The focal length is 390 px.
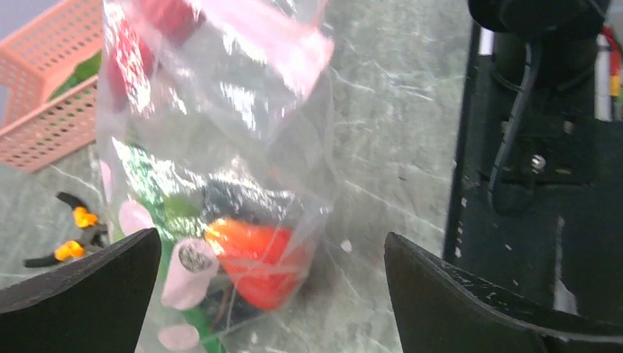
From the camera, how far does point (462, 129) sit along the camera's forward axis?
32.4cm

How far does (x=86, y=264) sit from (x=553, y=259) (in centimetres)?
27.0

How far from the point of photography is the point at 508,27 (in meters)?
0.23

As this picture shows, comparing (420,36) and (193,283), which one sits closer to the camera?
(193,283)

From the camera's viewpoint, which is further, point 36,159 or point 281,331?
point 36,159

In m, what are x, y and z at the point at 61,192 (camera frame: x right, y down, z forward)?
(-0.322, 0.021, 0.480)

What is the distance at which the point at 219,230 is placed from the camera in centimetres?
20.4

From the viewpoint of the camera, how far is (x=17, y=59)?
1.929 ft

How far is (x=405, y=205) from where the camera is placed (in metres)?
0.31

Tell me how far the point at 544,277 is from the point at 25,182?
631mm

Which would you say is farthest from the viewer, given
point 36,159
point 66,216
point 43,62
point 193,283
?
point 43,62

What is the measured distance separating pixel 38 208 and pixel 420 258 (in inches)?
21.81

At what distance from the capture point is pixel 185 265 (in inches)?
8.12

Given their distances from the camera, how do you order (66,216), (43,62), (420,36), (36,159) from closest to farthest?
(420,36) → (66,216) → (36,159) → (43,62)

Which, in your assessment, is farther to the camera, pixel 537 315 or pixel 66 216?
pixel 66 216

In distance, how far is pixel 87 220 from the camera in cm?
42.8

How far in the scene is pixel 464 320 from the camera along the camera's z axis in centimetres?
8.2

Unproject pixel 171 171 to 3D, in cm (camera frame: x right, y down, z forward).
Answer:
(-7.2, -0.2, 19.7)

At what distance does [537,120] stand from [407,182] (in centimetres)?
10.1

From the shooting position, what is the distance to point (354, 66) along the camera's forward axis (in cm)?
39.5

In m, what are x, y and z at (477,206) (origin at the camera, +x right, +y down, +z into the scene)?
(0.121, 0.022, 0.291)

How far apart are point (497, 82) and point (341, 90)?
137mm

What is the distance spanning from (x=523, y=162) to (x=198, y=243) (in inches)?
8.99
